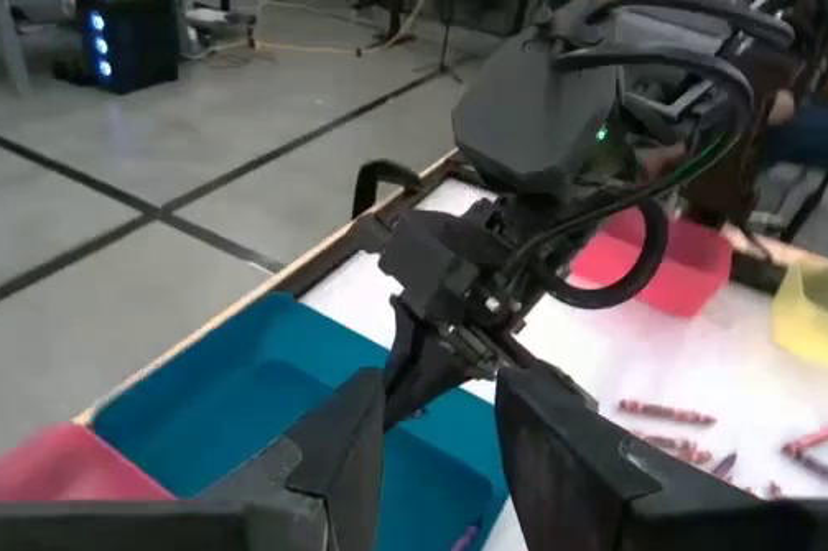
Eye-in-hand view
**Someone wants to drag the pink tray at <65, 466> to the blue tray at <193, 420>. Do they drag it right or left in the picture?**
right

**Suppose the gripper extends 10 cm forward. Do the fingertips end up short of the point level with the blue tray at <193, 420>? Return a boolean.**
true

